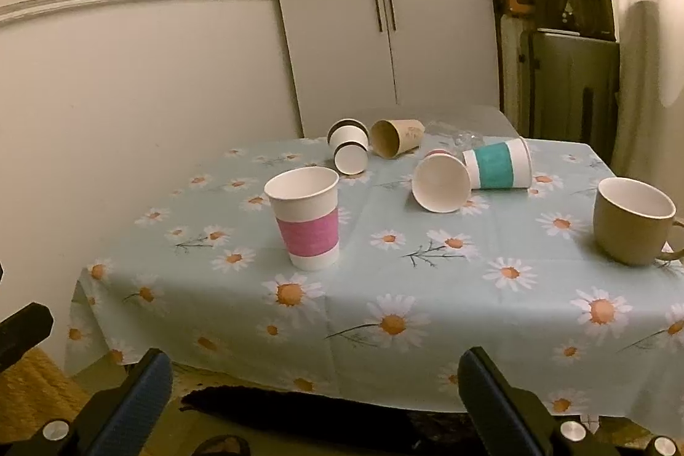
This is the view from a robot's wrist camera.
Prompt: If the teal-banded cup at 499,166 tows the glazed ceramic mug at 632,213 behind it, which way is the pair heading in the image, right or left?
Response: left

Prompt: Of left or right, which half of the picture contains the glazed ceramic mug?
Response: right

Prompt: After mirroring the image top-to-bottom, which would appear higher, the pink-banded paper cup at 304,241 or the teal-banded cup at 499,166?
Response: the pink-banded paper cup

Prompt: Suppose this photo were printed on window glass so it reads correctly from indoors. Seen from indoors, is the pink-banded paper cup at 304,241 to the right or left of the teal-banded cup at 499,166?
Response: left

